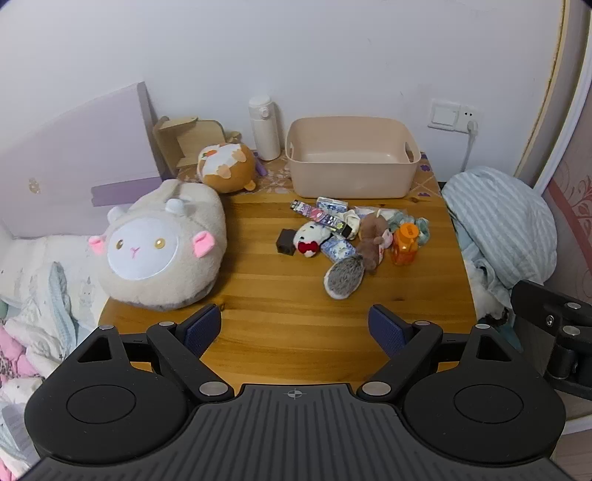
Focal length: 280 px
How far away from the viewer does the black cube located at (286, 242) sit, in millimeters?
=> 553 mm
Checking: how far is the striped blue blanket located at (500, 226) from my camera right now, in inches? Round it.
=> 21 in
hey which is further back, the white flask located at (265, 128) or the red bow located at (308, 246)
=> The white flask
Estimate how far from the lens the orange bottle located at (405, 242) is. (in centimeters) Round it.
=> 47 cm
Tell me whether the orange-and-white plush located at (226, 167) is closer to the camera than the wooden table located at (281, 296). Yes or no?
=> No
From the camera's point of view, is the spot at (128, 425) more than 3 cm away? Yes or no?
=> Yes
